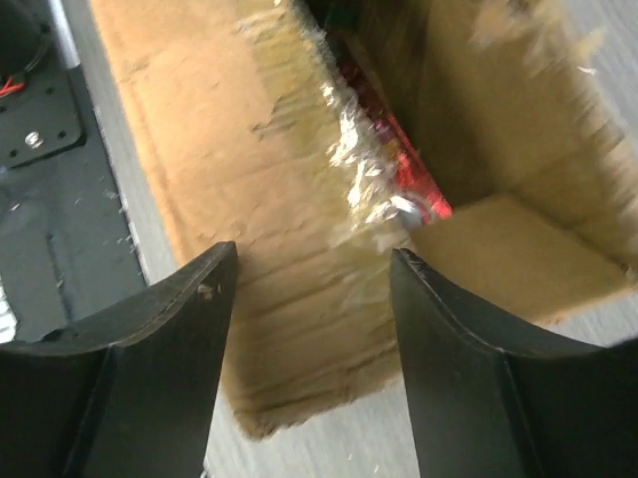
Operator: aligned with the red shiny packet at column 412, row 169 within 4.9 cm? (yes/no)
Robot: No.
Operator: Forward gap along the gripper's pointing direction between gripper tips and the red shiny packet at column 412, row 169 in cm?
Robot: Around 12 cm.
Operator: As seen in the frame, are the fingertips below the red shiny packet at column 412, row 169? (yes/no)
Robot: Yes.
